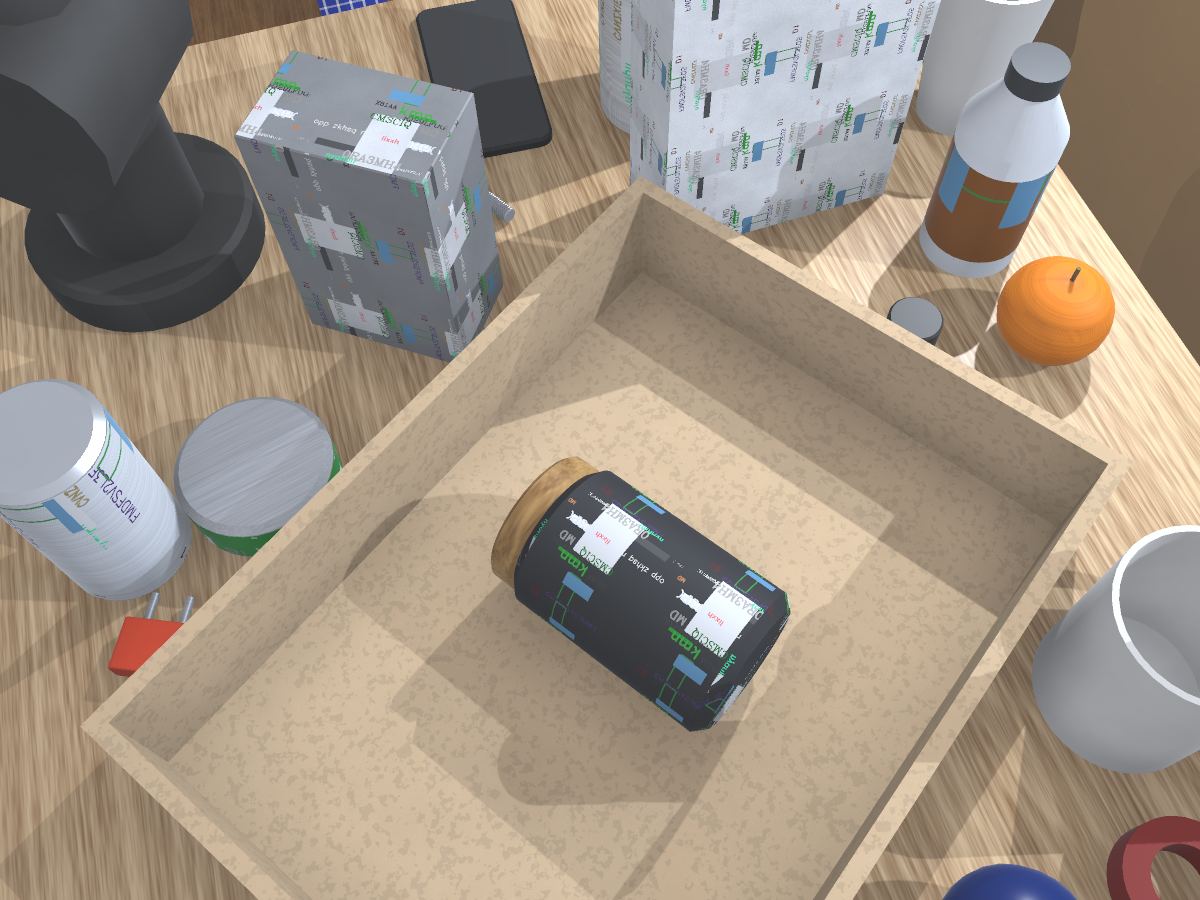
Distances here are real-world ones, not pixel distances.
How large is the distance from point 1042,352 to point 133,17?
514 millimetres

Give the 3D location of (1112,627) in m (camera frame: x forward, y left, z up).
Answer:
(0.467, -0.216, -0.075)

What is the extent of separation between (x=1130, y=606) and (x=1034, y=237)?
0.254 meters

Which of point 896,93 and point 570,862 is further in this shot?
point 896,93

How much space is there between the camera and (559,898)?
20.10 inches

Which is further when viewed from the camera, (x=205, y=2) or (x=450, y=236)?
(x=205, y=2)

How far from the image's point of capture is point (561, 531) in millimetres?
515

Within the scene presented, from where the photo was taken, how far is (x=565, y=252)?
0.603m

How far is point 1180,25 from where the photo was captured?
35.15 inches

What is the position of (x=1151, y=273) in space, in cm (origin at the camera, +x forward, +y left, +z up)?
(101.1, -50.4, 16.1)

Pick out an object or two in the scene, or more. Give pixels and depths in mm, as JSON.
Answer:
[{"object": "jar", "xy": [639, 590], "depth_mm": 501}, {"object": "can", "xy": [252, 470], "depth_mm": 586}]

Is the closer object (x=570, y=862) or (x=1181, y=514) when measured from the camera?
(x=570, y=862)

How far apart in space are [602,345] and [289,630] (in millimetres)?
241

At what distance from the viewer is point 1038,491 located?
0.585 m

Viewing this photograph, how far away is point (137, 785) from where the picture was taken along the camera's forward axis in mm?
542

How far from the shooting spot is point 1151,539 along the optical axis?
1.579ft

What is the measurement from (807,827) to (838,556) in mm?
142

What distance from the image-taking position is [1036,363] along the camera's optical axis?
637mm
